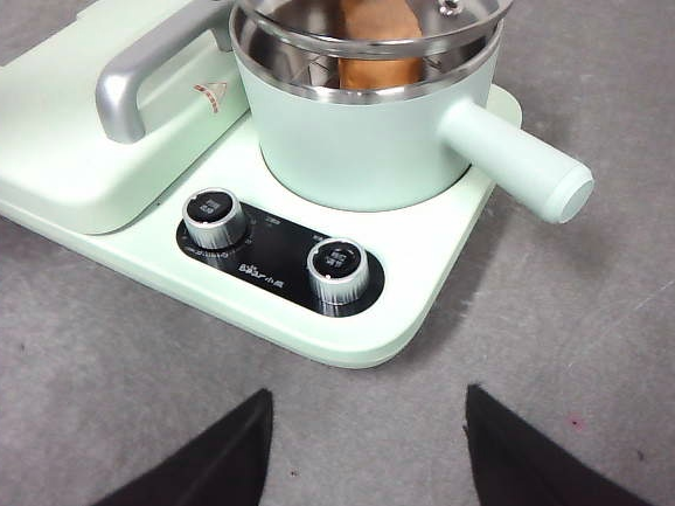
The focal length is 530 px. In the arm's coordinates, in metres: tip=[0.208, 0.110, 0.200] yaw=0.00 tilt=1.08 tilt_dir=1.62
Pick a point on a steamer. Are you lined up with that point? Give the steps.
Steamer: at (357, 140)
Going straight down, the gripper lands: below the picture
Gap right in the picture ≈ -0.012 m
Gap up in the picture ≈ 0.182 m
Picture right, in the arm's axes = (cos(yaw), sin(yaw)) = (cos(0.00), sin(0.00)) = (1.000, 0.000)
Picture up, in the arm's axes = (-sin(yaw), cos(yaw)) = (0.000, 1.000)
Move = gap right × picture right + gap up × picture up = -0.012 × (1.000, 0.000) + 0.182 × (0.000, 1.000) = (-0.012, 0.182) m
Goal = tip + move = (0.208, 0.110) + (-0.012, 0.182) = (0.196, 0.292) m
Distance to move = √((-0.012)² + 0.182²) = 0.182 m
Lined up (within 0.02 m)? 0.182 ≥ 0.02, so no
